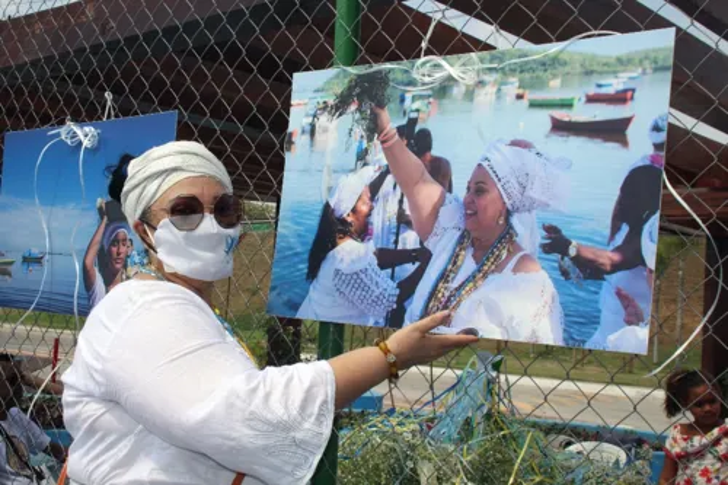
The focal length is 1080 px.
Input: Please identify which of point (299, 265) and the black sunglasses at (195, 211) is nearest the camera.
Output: The black sunglasses at (195, 211).
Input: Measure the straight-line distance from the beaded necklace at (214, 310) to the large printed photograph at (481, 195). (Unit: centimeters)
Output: They're about 55.8 centimeters apart.
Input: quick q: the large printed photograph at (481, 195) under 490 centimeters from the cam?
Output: Yes
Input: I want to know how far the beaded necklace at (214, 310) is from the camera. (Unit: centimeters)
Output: Estimated at 199.8 centimeters.
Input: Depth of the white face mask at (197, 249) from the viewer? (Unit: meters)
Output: Roughly 1.926 meters.
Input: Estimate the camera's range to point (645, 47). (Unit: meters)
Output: 1.927 meters, roughly.
